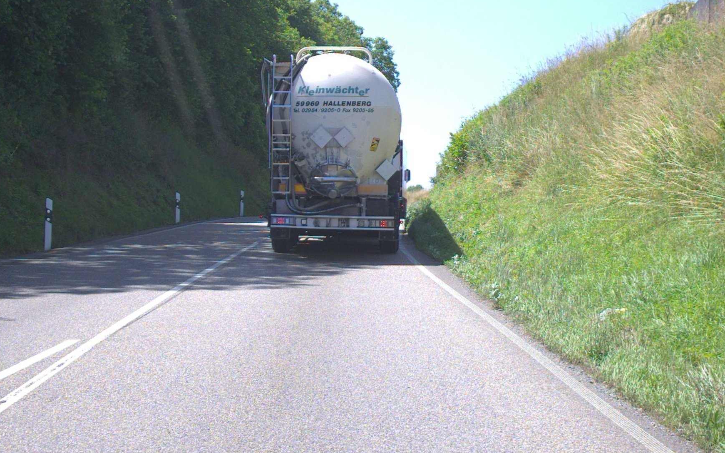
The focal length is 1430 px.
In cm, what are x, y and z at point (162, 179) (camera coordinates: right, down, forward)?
(-639, -148, 4545)

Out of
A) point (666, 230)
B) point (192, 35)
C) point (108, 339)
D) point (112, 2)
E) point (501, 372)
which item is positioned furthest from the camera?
point (192, 35)

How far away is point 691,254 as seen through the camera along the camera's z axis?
53.5 feet

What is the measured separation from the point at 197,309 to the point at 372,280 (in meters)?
5.68

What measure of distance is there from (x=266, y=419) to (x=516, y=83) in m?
29.1

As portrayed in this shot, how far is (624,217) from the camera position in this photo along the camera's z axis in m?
20.8

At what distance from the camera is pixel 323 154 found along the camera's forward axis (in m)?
25.6

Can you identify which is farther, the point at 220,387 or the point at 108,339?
the point at 108,339

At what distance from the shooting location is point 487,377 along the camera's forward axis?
1174 cm

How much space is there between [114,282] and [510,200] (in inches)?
459

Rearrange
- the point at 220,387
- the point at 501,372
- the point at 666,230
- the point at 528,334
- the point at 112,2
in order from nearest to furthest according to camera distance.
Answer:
the point at 220,387 < the point at 501,372 < the point at 528,334 < the point at 666,230 < the point at 112,2

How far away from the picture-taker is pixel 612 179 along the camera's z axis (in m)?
22.4

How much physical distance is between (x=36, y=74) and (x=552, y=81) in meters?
13.5

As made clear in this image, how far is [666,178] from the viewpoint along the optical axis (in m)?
20.3

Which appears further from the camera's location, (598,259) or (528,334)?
(598,259)

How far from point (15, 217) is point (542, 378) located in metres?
18.9

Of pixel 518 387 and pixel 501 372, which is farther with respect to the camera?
pixel 501 372

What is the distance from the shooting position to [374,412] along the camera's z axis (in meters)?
9.83

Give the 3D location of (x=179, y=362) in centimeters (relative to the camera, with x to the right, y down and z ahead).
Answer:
(-157, 116, 1224)

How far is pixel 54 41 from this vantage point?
3659cm

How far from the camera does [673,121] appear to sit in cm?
2042

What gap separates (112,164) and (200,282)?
66.9ft

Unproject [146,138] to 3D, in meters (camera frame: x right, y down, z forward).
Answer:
(-7.09, -2.86, 46.71)
